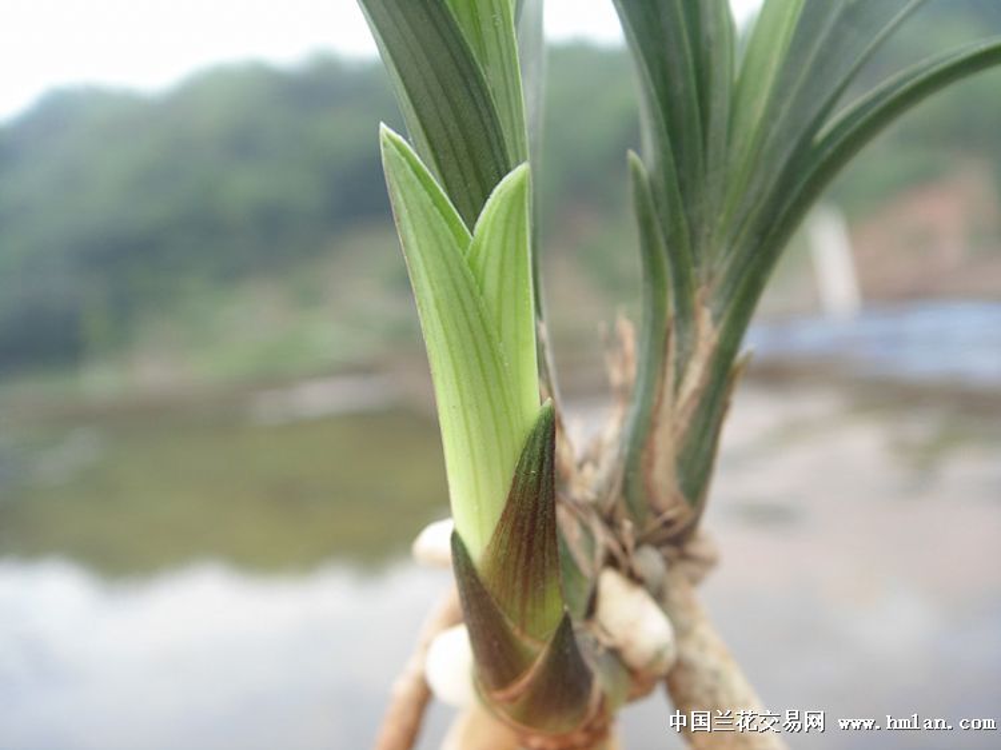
Determine the distance from the white root at (634, 625) to the light green leaf at (457, 348). Answer in centimeters. Round it. about 3 cm
Determine the distance from point (465, 76) to the dark green leaf at (645, 344). Answer in centimeters. Round it. about 3 cm
Determine the distance from point (441, 251) to point (718, 178). Answer in centimeters. Round it. about 3 cm
Out of the dark green leaf at (645, 344) and point (441, 251), which one is the farther away? the dark green leaf at (645, 344)
What's the camera's distance to point (465, 76)? Answer in centimeters. Round it. about 11 cm
Say the depth of point (718, 178). Answer in centimeters. Round it. about 12 cm
In this photo, does the light green leaf at (457, 348) lie less than 7 cm from the point the shot was taken from? no
